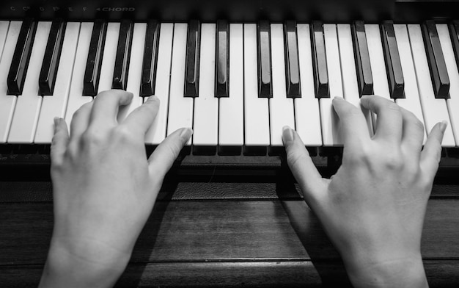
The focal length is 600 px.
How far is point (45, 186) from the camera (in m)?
0.547
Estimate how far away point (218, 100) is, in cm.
55.5
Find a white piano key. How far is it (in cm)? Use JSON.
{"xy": [206, 92], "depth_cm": 55.8}
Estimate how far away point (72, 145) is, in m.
0.503
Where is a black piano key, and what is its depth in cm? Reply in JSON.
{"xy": [435, 60], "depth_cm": 57.1}
